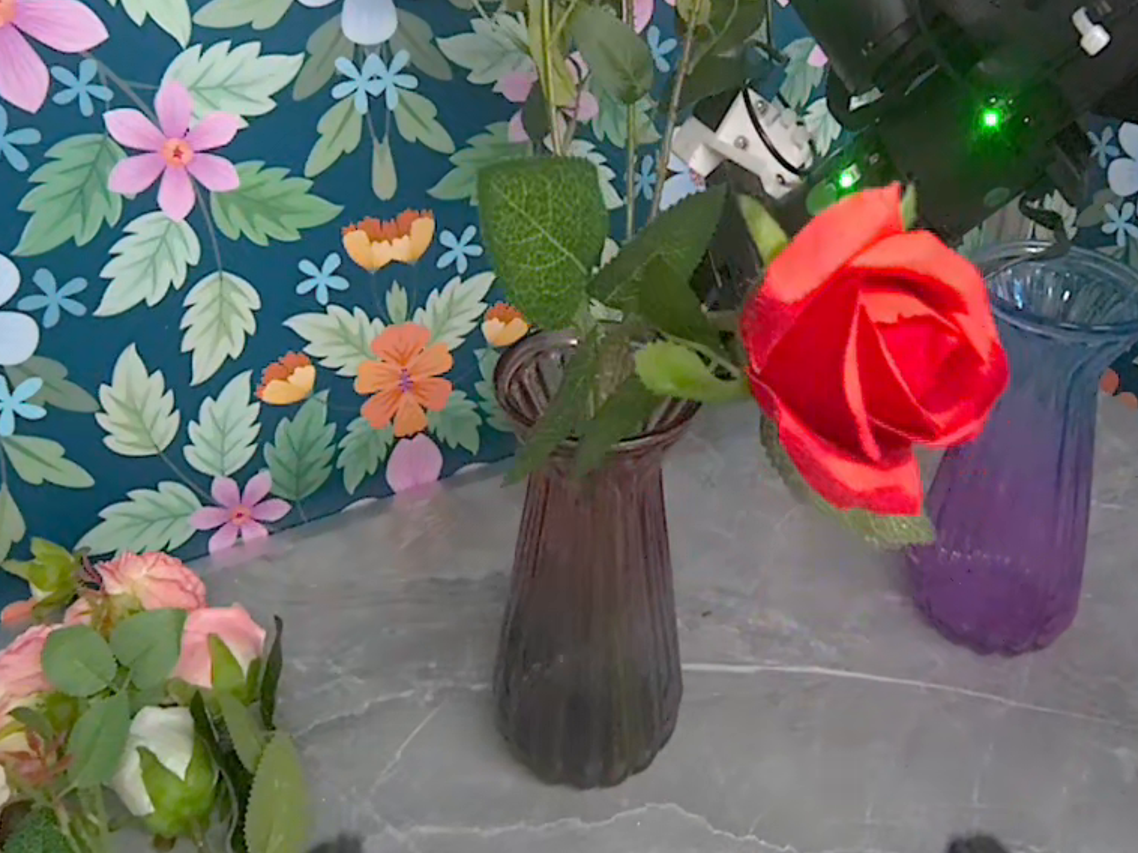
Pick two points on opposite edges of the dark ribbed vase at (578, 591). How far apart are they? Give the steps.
Real span ≈ 8.3 cm
Opposite edges: (510, 588), (675, 597)
Span in pixels = √((675 − 510)² + (597 − 588)²) = 165 px
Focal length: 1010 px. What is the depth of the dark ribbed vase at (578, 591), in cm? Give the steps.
Depth = focal length × real span ÷ span in pixels = 1010 × 8.3 ÷ 165 = 50.8 cm
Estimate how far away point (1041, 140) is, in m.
0.341
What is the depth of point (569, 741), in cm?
52.3
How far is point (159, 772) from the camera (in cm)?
47.9
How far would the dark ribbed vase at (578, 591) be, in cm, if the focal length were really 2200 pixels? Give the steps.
Depth = focal length × real span ÷ span in pixels = 2200 × 8.3 ÷ 165 = 110.7 cm
